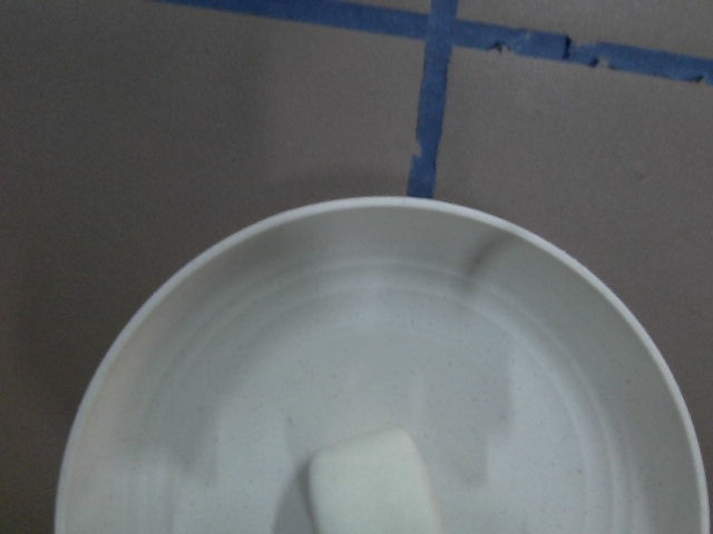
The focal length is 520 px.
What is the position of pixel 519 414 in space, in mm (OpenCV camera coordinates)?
(59, 52, 187)

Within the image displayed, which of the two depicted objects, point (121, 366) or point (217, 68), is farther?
point (217, 68)

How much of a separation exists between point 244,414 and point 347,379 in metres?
0.04

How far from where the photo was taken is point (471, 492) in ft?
0.61

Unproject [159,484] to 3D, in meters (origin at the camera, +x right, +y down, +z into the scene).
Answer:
(-0.067, 0.073, 0.177)

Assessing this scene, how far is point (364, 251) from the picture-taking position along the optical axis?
177 mm

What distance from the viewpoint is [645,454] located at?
0.576ft

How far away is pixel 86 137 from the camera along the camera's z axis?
18.8 cm

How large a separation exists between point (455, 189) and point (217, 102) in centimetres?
9.3

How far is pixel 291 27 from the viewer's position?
0.628 feet

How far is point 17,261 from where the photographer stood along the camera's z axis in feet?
0.61

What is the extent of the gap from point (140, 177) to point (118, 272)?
0.116ft

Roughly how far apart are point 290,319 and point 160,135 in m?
0.08

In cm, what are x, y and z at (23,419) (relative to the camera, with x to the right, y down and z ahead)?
(-12.0, 5.4, 18.5)

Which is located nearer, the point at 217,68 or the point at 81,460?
the point at 81,460

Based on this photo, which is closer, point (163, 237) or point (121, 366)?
point (121, 366)

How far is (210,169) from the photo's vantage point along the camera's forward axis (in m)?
0.19

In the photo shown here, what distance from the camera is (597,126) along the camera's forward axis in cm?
19.4

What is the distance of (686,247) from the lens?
0.19 metres

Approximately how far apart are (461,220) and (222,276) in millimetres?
79
